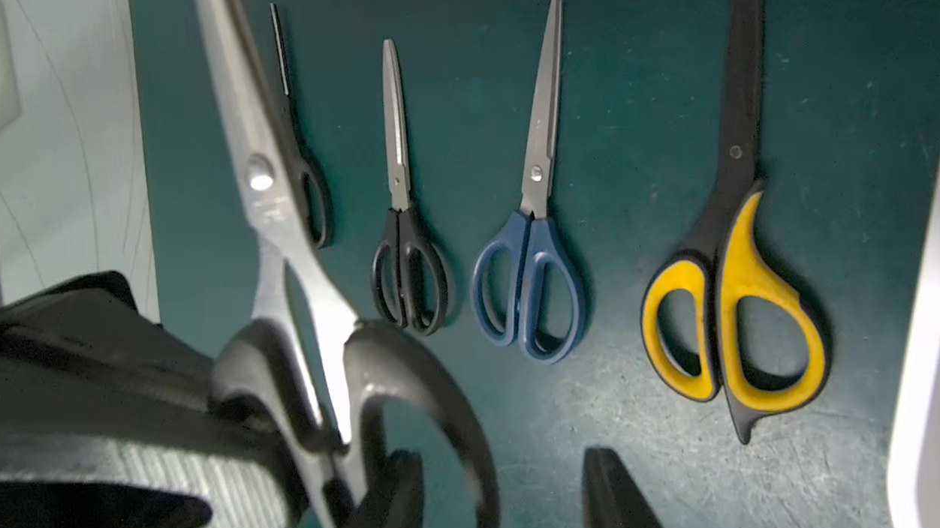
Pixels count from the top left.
Question: If x increases rightward in the image, is the image x of the yellow-handled scissors at (715, 267) minus the image x of the black-handled scissors at (409, 270) positive or negative?
A. negative
B. positive
Answer: B

Question: Which side should I shove the yellow-handled scissors at (715, 267) from, right or left, so it slides out of the frame across the closer side edge?
A. left
B. right
Answer: A

Question: Pulled directly away from the camera, would the black-handled scissors at (409, 270) lead the way ahead of the yellow-handled scissors at (715, 267)?
A. yes
B. no
Answer: A

